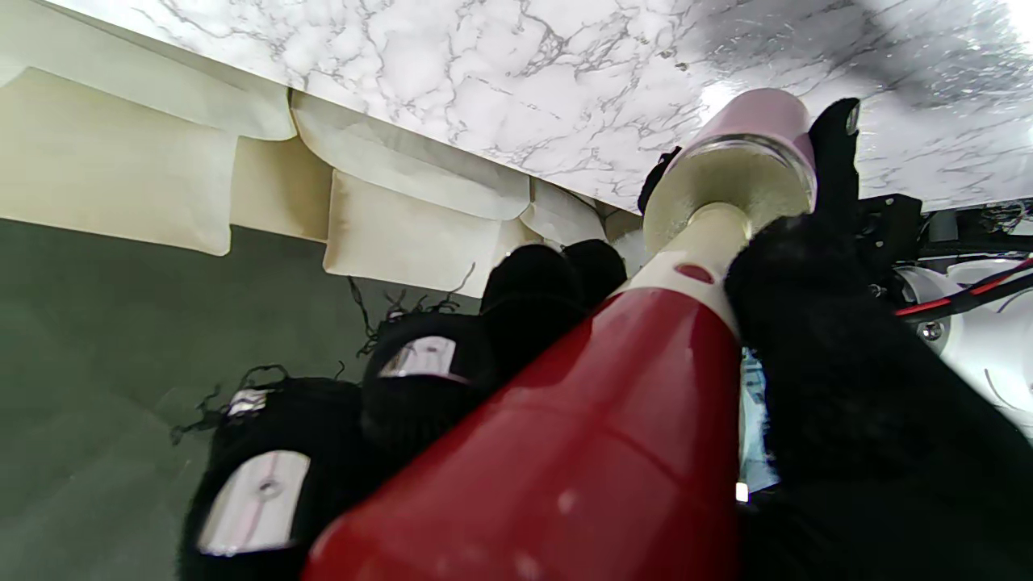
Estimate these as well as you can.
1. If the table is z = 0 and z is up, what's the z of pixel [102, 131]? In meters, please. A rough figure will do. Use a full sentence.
Measured up from the table, pixel [102, 131] is at 0.06 metres.
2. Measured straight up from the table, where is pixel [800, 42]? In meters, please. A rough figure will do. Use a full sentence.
Relative to the table, the height of pixel [800, 42] is 0.00 metres.
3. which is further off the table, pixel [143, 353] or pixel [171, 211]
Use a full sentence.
The one that's higher is pixel [143, 353].
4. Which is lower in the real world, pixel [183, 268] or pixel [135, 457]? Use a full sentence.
Of pixel [183, 268] and pixel [135, 457], pixel [183, 268] is lower.
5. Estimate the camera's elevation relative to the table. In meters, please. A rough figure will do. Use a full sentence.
The lens's height over the table is 0.24 metres.
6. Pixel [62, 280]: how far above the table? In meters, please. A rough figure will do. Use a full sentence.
Relative to the table, the height of pixel [62, 280] is 0.21 metres.
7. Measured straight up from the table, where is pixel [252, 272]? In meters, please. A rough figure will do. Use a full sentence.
Pixel [252, 272] is 0.18 metres above the table.
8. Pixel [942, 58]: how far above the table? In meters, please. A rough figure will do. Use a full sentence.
Relative to the table, the height of pixel [942, 58] is 0.00 metres.
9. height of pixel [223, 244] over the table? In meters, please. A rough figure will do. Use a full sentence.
Pixel [223, 244] is 0.15 metres above the table.
